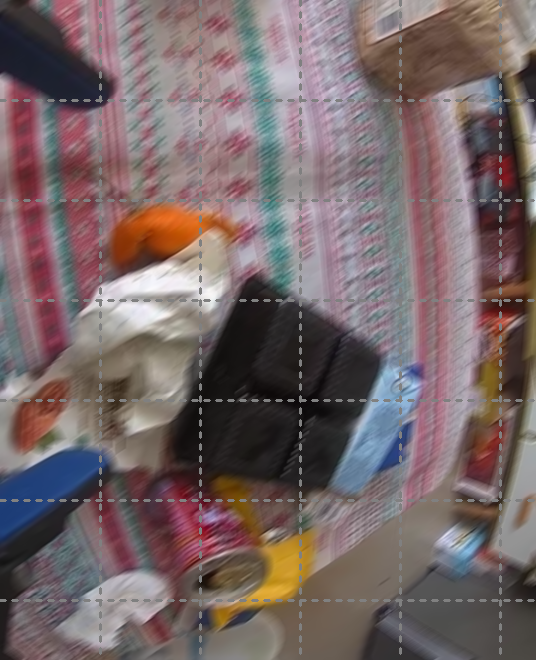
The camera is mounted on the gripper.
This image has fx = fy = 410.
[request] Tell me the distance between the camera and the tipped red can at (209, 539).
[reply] About 180 mm from the camera.
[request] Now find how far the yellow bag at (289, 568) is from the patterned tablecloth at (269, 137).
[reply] Around 307 mm.
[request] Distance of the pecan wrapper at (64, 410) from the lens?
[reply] It's 188 mm away.
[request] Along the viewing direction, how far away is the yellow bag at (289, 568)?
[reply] Roughly 274 mm from the viewpoint.
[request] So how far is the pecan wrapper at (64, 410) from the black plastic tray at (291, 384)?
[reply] Just about 119 mm.
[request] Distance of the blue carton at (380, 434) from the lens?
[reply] Roughly 259 mm.
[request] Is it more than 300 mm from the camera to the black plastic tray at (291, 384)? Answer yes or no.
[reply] No.
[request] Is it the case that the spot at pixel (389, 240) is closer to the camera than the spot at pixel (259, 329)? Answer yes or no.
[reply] No.
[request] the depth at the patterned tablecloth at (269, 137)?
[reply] Depth: 234 mm.
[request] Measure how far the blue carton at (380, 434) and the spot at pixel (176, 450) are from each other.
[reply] Straight line: 133 mm.
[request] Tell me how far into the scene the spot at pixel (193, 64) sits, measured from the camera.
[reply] It's 199 mm away.
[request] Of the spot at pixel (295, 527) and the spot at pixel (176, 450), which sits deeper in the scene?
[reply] The spot at pixel (295, 527) is the farther one.
